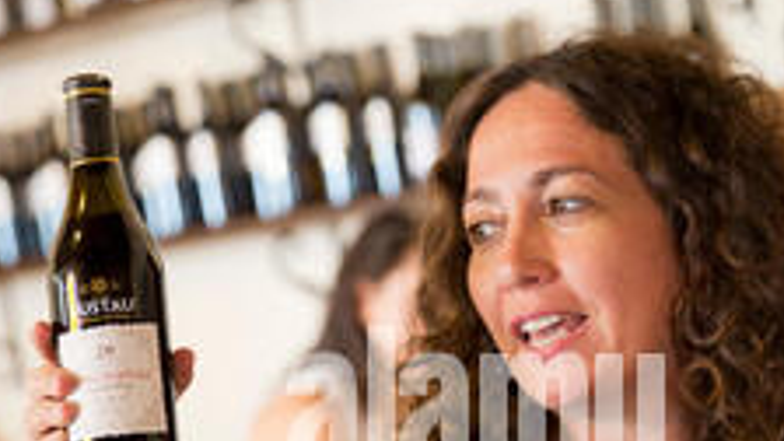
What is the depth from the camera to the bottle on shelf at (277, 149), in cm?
379.9
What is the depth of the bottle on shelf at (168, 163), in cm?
395.3
